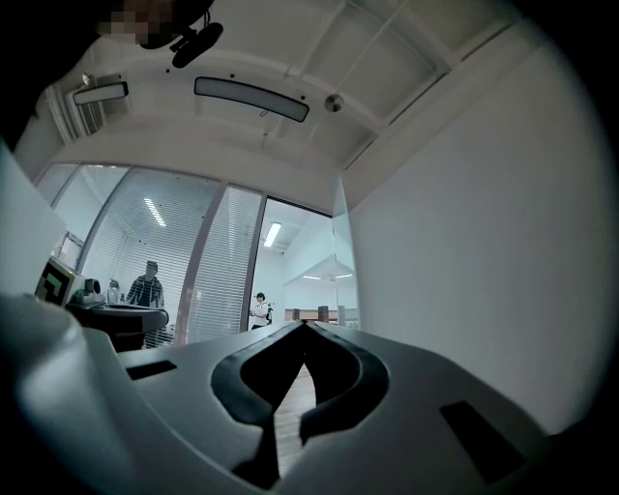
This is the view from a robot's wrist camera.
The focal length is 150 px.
the spot at pixel column 188, row 246 camera depth = 0.964 metres
the spot at pixel column 259, row 146 camera depth = 1.730 metres
the spot at pixel column 397, row 338 camera depth = 1.018 metres
the spot at pixel column 426, row 273 camera depth = 0.955 metres
the spot at pixel column 426, row 180 camera depth = 1.026 metres
the spot at pixel column 207, row 304 camera depth = 0.906 metres
